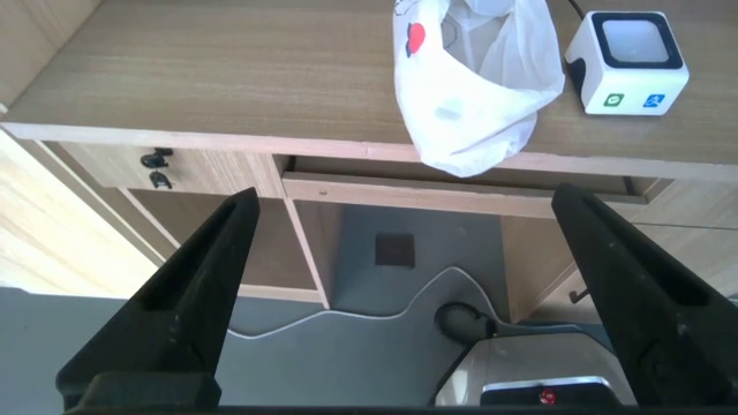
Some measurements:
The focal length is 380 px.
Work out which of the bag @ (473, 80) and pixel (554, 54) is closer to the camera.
The bag @ (473, 80), it seems.

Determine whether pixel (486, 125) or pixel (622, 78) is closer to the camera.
Pixel (486, 125) is in front.

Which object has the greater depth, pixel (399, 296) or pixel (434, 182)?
It would be pixel (399, 296).

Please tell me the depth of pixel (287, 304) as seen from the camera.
The depth is 104.8 cm.

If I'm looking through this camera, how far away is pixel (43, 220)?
Maybe 65.9 cm.

